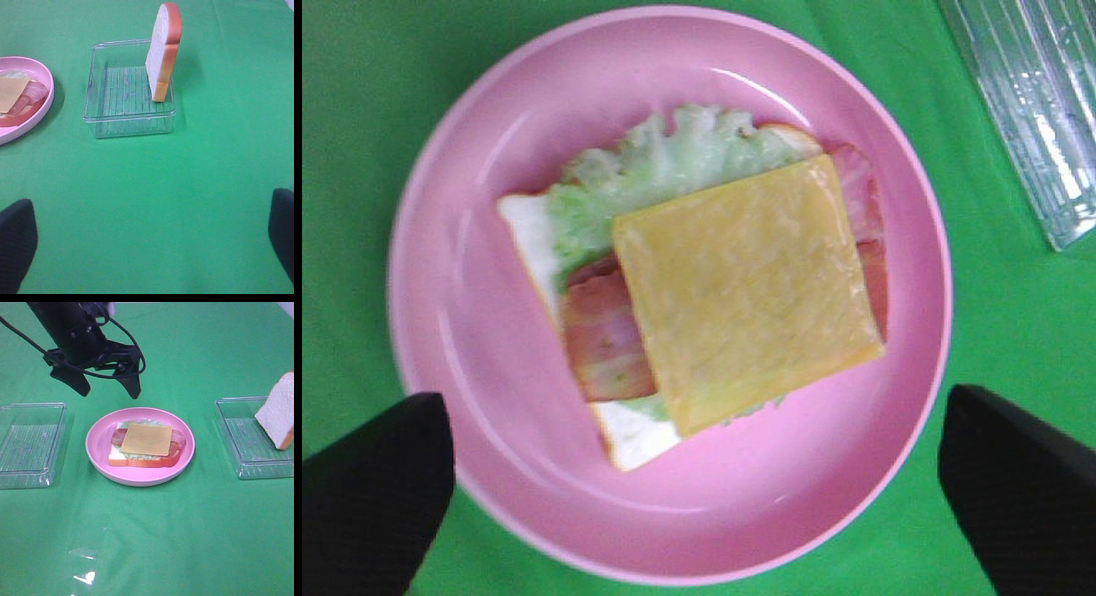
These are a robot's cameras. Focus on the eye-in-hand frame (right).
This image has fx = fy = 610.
What's the forward offset of the cheese located at x=743, y=286 from the fingertips along the tool axis? -> 9.9cm
How much does the wrist need to advance for the fingertips to be even with the plate located at x=440, y=249? -> 9.7cm
The plate located at x=440, y=249 is the target. How far do I shift sideways and vertically to align? -> 8.5cm to the left / 0.6cm up
If the gripper were to line up with the cheese located at x=743, y=286, would it shift left or right? -> Right
